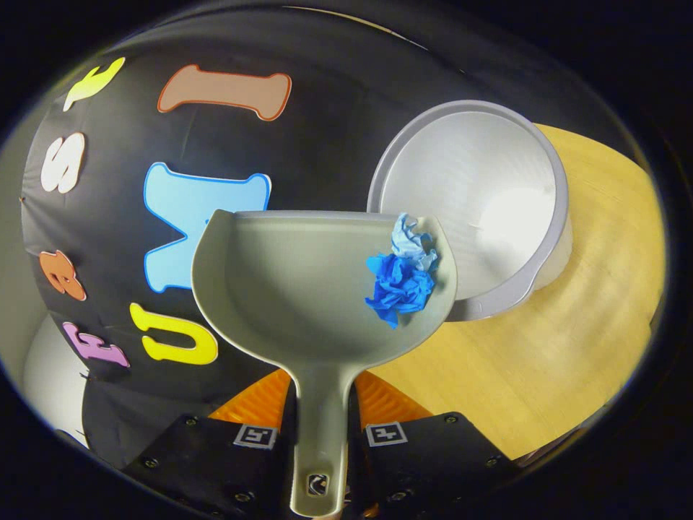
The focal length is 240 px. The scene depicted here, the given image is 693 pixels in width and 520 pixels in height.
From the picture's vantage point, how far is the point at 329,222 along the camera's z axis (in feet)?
0.624

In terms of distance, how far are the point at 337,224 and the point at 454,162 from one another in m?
0.181

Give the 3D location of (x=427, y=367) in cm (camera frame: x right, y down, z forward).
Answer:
(18.4, 26.2, 43.2)

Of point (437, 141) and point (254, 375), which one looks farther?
point (254, 375)

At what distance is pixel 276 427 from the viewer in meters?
0.069

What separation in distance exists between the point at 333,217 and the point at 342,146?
369 millimetres

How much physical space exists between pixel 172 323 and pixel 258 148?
575 millimetres

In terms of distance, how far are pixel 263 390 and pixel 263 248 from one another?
4.92 inches

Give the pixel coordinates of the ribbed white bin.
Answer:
[490, 188]

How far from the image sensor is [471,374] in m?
0.343

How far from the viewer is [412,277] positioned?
146mm

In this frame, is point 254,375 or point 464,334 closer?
point 464,334

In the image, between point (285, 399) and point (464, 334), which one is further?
point (464, 334)

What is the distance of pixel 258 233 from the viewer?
0.609 feet

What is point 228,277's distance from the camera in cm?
16.6

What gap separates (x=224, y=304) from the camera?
5.77 inches

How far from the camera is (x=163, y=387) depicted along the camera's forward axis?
542mm

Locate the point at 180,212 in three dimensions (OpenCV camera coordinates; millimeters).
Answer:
(-363, -124, 405)

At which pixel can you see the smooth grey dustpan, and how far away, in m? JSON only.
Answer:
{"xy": [302, 289], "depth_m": 0.170}
